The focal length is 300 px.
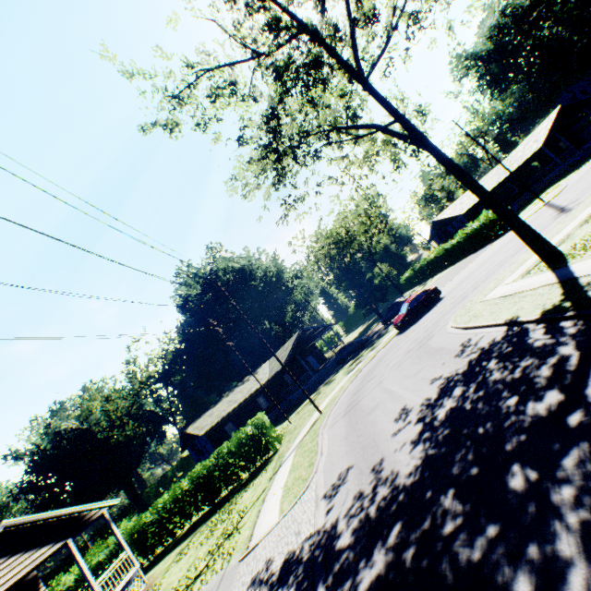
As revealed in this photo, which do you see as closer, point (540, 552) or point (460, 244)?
point (540, 552)

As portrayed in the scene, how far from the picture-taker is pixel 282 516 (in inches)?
409

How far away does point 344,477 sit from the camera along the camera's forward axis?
31.6 ft

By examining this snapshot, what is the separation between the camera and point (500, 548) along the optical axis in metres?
4.20

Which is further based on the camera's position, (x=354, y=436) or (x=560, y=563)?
(x=354, y=436)

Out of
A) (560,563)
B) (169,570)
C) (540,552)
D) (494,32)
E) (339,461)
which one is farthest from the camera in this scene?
(494,32)

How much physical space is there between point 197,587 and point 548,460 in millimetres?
12601

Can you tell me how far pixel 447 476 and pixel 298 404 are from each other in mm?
28657

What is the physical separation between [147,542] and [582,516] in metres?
25.1

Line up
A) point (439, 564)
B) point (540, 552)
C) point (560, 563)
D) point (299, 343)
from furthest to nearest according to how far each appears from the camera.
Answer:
point (299, 343)
point (439, 564)
point (540, 552)
point (560, 563)

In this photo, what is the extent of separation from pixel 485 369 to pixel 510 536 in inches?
220

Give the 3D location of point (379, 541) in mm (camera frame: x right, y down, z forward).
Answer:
(1729, 5036, 6047)

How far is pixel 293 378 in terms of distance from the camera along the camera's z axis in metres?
20.5

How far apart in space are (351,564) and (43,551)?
51.6 ft

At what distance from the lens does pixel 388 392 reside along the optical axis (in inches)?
545

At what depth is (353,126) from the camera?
16750 millimetres

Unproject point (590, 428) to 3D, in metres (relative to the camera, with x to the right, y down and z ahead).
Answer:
(4.78, 2.16, 4.79)

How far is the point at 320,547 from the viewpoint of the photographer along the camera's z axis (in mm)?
7336

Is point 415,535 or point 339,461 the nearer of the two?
point 415,535

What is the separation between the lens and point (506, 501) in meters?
4.77

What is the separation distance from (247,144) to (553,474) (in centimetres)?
1432

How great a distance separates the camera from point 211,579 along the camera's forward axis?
10531 millimetres

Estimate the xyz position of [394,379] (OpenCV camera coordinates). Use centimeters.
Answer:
(503, 423, 1496)
